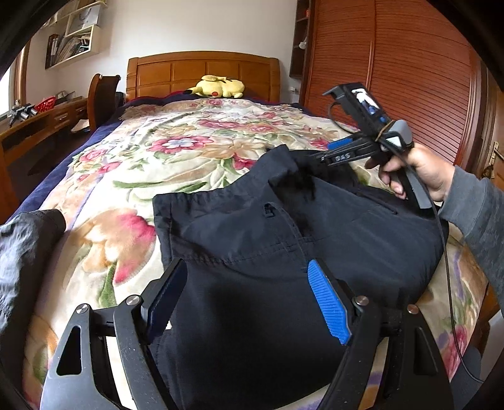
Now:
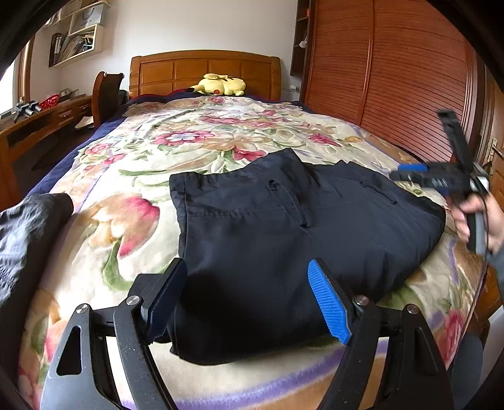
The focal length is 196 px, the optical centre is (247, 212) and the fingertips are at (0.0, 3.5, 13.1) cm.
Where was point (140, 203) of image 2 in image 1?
[135, 221]
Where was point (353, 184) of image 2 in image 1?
[351, 195]
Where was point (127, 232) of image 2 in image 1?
[122, 256]
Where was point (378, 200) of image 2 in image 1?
[378, 211]
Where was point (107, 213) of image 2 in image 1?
[101, 232]
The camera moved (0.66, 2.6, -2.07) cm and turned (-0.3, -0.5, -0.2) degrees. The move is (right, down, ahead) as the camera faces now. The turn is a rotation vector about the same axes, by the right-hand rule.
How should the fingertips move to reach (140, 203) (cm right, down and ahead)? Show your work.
Same point in image 1: (135, 221)
Lens distortion: too large to triangulate
Estimated depth ~ 27.8 cm
Right of the camera ~ -17.0 cm
Down from the camera ~ -1.5 cm
Offset = (right, down, depth) - fingertips = (-17.0, -1.5, 27.8) - (0.0, 3.5, 13.1) = (-17.0, -5.0, 14.7) cm
Would closing now pinch that exact spot? no
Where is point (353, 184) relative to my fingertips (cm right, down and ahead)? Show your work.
Same point in image 1: (351, 195)
Lens distortion: too large to triangulate
Estimated depth ~ 29.8 cm
Right of the camera ~ 18.2 cm
Down from the camera ~ -4.9 cm
Offset = (right, down, depth) - fingertips = (18.2, -4.9, 29.8) - (0.0, 3.5, 13.1) = (18.2, -8.4, 16.7) cm
Would closing now pinch that exact spot? no
